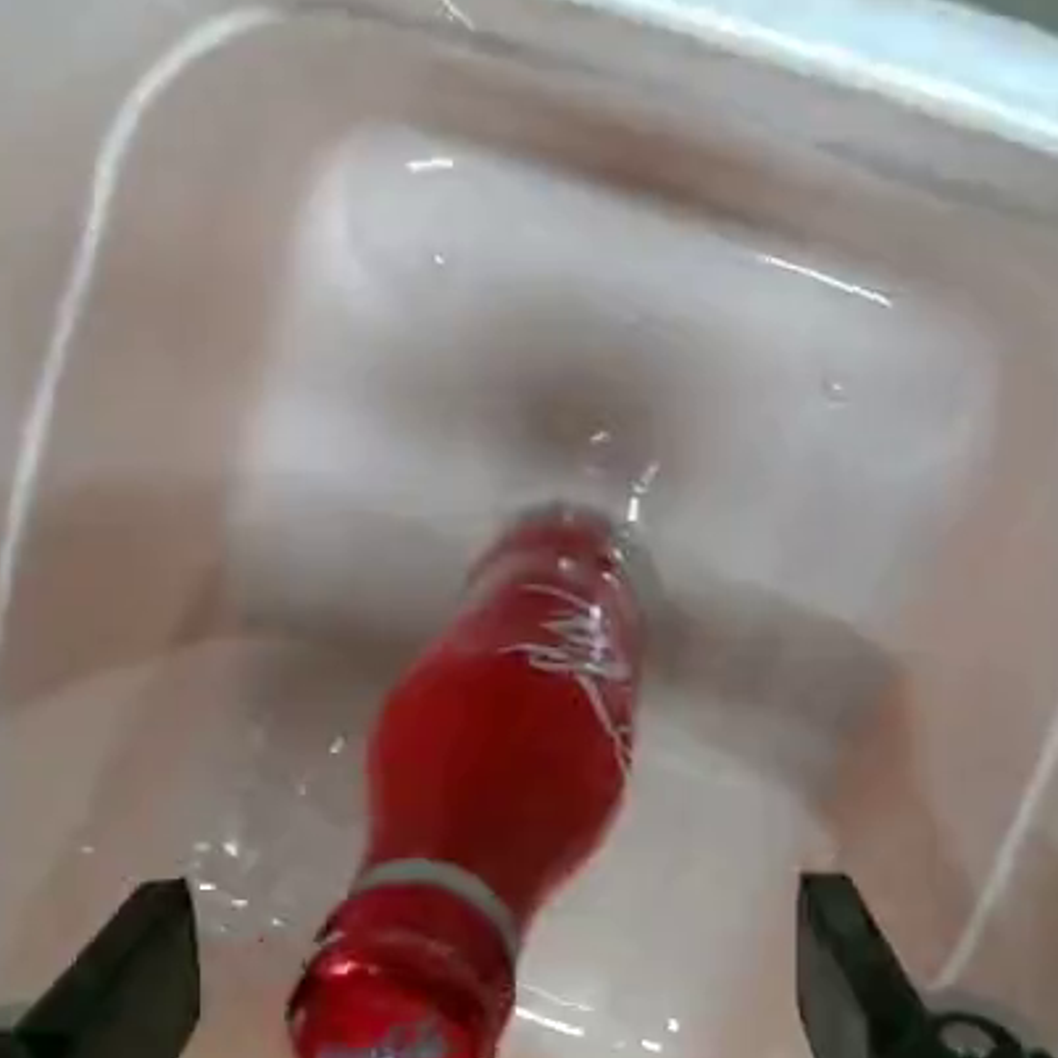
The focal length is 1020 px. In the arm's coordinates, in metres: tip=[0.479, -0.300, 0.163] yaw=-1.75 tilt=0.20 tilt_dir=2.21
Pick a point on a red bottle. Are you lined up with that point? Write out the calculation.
Red bottle: pixel (501, 746)
Where the gripper would land: (505, 882)
Offset right in the picture ≈ -0.006 m
Offset up in the picture ≈ 0.010 m
Picture right, in the arm's axes = (cos(yaw), sin(yaw)) = (cos(-1.75), sin(-1.75)) = (-0.178, -0.984)
Picture up, in the arm's axes = (-sin(yaw), cos(yaw)) = (0.984, -0.178)
Move = offset right × picture right + offset up × picture up = -0.006 × (-0.178, -0.984) + 0.010 × (0.984, -0.178) = (0.011, 0.004) m
Target = tip + move = (0.479, -0.300) + (0.011, 0.004) = (0.490, -0.296) m
Length of the move = √(0.011² + 0.004²) = 0.012 m
Lined up (within 0.02 m)? 0.012 < 0.02, so yes
